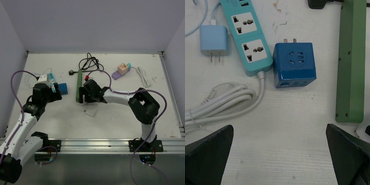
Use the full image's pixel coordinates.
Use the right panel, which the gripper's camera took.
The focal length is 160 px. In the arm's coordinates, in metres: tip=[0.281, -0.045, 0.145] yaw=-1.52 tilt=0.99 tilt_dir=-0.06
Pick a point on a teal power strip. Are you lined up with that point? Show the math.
Teal power strip: pixel (247, 37)
Spot straight below the gripper: (270, 124)
Error right in the picture ≈ -0.042 m
Error up in the picture ≈ 0.141 m
Picture right, in the arm's axes = (cos(yaw), sin(yaw)) = (cos(-1.52), sin(-1.52)) = (0.051, -0.999)
Picture up, in the arm's axes = (-sin(yaw), cos(yaw)) = (0.999, 0.051)
Move = error right * picture right + error up * picture up = -0.042 * (0.051, -0.999) + 0.141 * (0.999, 0.051) = (0.139, 0.049) m
Target = tip + move = (0.281, -0.045) + (0.139, 0.049) = (0.420, 0.004) m
Distance to move = sqrt(0.139^2 + 0.049^2) = 0.147 m
Lined up (within 0.02 m)? 0.147 >= 0.02, so no
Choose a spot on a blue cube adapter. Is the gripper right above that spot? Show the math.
Blue cube adapter: pixel (294, 65)
Spot straight below the gripper: (270, 124)
Error right in the picture ≈ 0.031 m
Error up in the picture ≈ 0.089 m
Picture right, in the arm's axes = (cos(yaw), sin(yaw)) = (cos(-1.52), sin(-1.52)) = (0.051, -0.999)
Picture up, in the arm's axes = (-sin(yaw), cos(yaw)) = (0.999, 0.051)
Move = error right * picture right + error up * picture up = 0.031 * (0.051, -0.999) + 0.089 * (0.999, 0.051) = (0.090, -0.026) m
Target = tip + move = (0.281, -0.045) + (0.090, -0.026) = (0.371, -0.071) m
Distance to move = sqrt(0.090^2 + (-0.026)^2) = 0.094 m
Lined up (within 0.02 m)? 0.094 >= 0.02, so no
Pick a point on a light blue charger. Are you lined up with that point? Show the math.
Light blue charger: pixel (214, 41)
Spot straight below the gripper: (270, 124)
Error right in the picture ≈ -0.093 m
Error up in the picture ≈ 0.132 m
Picture right, in the arm's axes = (cos(yaw), sin(yaw)) = (cos(-1.52), sin(-1.52)) = (0.051, -0.999)
Picture up, in the arm's axes = (-sin(yaw), cos(yaw)) = (0.999, 0.051)
Move = error right * picture right + error up * picture up = -0.093 * (0.051, -0.999) + 0.132 * (0.999, 0.051) = (0.127, 0.100) m
Target = tip + move = (0.281, -0.045) + (0.127, 0.100) = (0.408, 0.055) m
Distance to move = sqrt(0.127^2 + 0.100^2) = 0.162 m
Lined up (within 0.02 m)? 0.162 >= 0.02, so no
